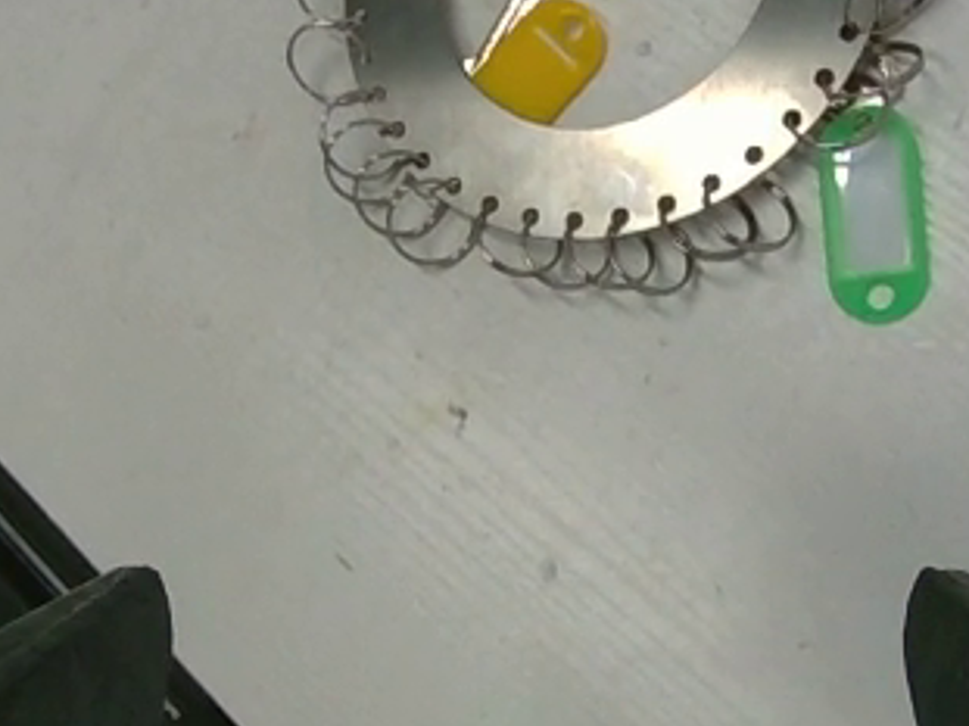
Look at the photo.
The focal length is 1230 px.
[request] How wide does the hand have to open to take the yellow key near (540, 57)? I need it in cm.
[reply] 2.8cm
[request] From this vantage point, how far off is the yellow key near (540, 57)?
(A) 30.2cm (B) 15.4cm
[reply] A
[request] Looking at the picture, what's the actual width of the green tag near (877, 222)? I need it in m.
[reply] 0.023m
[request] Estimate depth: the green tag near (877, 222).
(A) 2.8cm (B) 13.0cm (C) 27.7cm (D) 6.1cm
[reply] C
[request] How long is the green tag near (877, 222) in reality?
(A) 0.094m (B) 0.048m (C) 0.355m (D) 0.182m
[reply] B
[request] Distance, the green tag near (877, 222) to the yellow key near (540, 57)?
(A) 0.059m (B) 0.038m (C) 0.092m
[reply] C
